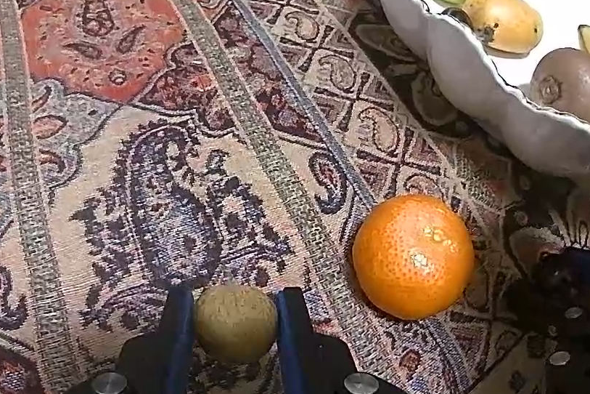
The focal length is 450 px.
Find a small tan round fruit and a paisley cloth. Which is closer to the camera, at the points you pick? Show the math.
Small tan round fruit: at (233, 315), depth: about 10.7 cm
Paisley cloth: at (157, 101), depth: about 20.6 cm
Comparison: 10.7 < 20.6
Closer: small tan round fruit
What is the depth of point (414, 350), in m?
0.151
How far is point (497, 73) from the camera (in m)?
0.152
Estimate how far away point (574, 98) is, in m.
0.181
